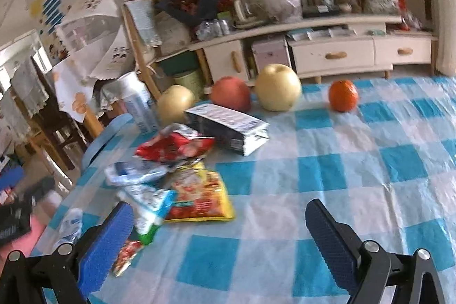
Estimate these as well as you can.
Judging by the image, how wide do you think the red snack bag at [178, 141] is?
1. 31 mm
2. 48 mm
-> 2
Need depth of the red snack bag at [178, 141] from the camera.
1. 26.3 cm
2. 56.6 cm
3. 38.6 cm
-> 1
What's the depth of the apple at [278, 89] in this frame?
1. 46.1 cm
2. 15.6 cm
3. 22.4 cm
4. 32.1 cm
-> 4
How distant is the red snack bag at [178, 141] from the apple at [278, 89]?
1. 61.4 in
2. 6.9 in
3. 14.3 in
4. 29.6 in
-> 2
